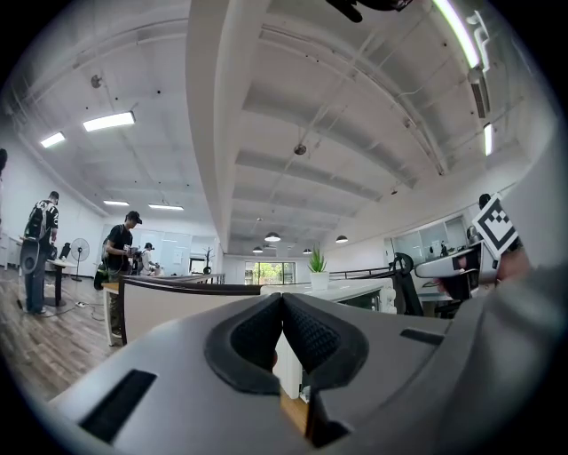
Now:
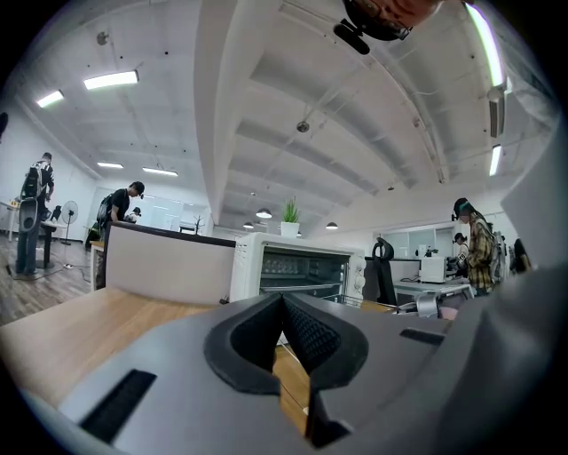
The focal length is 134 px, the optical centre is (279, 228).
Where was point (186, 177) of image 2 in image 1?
[192, 210]
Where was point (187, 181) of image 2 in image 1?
[193, 214]
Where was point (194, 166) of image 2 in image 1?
[199, 199]
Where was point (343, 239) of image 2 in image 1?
[356, 251]
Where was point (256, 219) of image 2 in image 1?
[265, 243]
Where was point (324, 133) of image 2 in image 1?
[320, 151]
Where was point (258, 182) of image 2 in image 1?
[263, 207]
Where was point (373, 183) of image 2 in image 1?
[375, 190]
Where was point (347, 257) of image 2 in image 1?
[377, 291]
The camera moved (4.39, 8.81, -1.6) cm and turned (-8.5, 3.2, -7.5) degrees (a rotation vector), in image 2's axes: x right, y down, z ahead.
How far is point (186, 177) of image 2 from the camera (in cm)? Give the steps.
In image 1: (192, 210)
Lens distortion: too large to triangulate
Depth ≈ 393.5 cm
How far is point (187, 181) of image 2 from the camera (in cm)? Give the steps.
In image 1: (193, 214)
Lens distortion: too large to triangulate
Depth ≈ 410.6 cm
